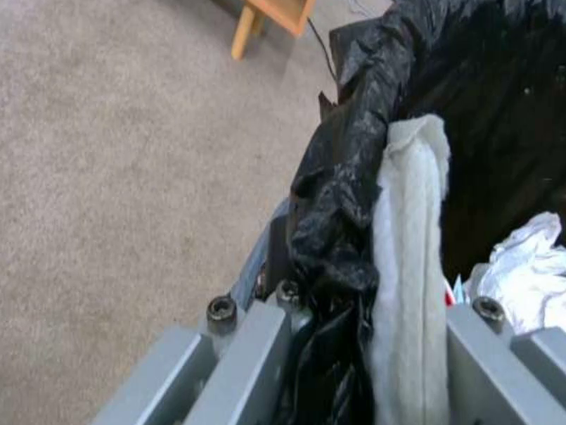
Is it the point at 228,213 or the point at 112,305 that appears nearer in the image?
the point at 112,305

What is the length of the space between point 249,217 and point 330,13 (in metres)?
1.013

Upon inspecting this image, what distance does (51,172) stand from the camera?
0.572 m

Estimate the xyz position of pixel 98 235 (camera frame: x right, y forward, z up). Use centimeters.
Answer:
(-29.1, 55.6, -2.7)

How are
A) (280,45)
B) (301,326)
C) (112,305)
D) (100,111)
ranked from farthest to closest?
(280,45), (100,111), (112,305), (301,326)

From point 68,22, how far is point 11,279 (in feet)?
1.539

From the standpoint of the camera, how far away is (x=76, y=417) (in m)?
0.434

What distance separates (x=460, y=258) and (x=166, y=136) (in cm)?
62.8

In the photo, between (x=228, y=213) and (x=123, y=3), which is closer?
(x=228, y=213)

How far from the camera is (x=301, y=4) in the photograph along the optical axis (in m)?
0.951

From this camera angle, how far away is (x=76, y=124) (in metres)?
0.638

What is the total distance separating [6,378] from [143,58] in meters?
0.558

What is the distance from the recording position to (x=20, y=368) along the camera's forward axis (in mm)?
434

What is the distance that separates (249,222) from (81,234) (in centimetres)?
29.2

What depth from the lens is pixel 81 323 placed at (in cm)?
48.6

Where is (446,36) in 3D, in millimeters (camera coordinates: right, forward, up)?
(65, 135, 53)

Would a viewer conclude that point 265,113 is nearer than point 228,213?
No

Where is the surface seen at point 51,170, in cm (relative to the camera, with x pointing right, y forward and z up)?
(-37.4, 57.4, 5.1)

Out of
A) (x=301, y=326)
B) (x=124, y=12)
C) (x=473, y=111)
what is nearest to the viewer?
(x=301, y=326)

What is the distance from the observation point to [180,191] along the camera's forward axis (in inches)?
26.25

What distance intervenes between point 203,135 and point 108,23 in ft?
0.985

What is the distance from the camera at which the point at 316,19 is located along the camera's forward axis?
1360mm

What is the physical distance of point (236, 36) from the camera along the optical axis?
944mm
